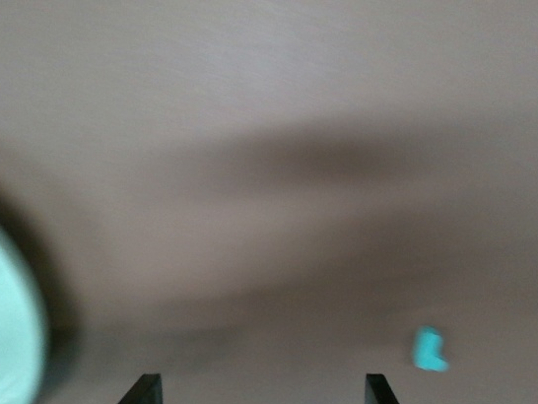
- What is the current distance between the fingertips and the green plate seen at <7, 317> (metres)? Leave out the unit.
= 0.164
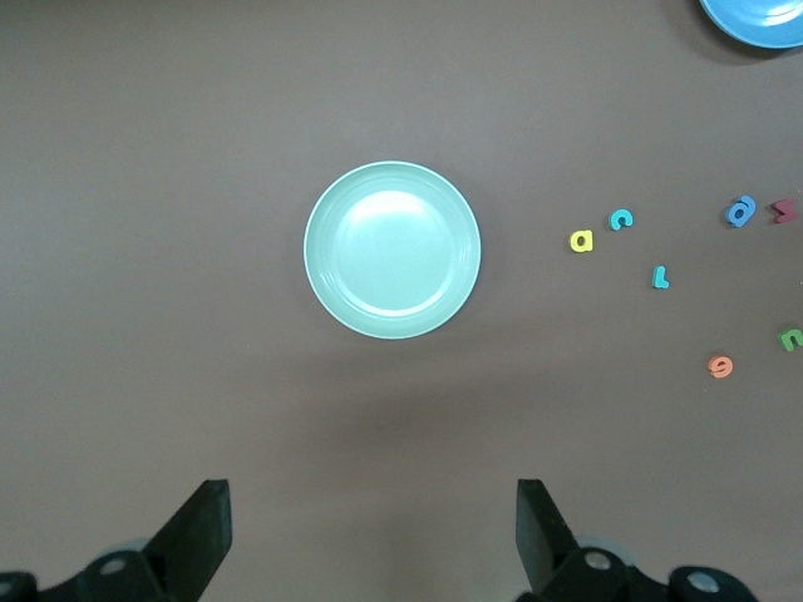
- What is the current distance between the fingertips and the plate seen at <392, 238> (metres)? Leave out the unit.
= 0.420
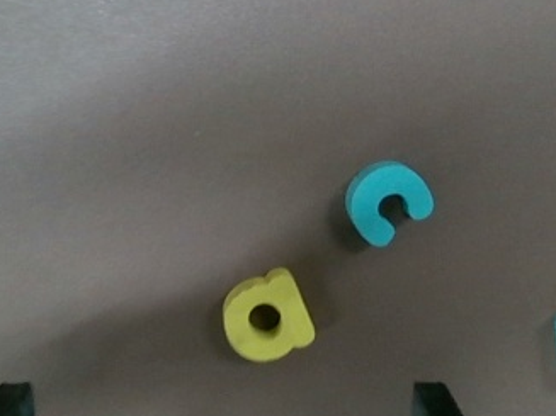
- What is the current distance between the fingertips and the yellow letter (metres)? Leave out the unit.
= 0.042
